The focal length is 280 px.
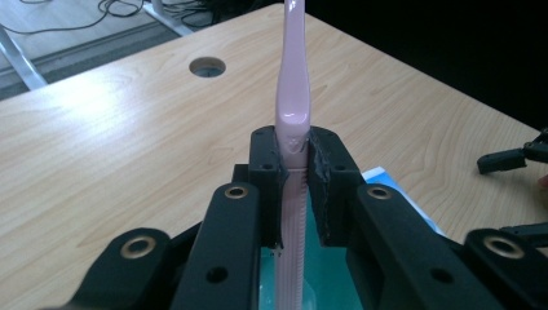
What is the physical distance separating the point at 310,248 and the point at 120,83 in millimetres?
302

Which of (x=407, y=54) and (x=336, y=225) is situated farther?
(x=407, y=54)

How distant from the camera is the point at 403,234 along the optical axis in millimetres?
61

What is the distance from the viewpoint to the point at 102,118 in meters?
0.303

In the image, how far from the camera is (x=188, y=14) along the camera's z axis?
1.614 meters

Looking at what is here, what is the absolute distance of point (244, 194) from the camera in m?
0.075

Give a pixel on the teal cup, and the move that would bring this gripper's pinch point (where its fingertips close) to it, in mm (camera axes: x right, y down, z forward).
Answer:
(336,271), offset (29, 71, 64)

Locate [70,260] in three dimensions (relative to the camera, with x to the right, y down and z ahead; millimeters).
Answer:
(-154, 80, 211)

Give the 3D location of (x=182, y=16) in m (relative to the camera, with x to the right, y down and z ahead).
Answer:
(-0.522, -0.796, 1.596)

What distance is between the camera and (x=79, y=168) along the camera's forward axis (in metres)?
0.261

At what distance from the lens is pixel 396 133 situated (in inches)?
13.35

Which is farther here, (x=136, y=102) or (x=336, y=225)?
(x=136, y=102)

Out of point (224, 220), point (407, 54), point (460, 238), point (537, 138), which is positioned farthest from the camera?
point (407, 54)

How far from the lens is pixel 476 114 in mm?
384

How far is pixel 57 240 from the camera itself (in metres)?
0.218

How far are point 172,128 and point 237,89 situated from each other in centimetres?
9.9

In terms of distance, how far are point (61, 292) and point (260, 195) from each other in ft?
0.678

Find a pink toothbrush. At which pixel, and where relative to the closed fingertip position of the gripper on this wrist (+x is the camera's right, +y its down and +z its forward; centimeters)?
[292, 97], offset (-0.4, -2.1, -2.1)
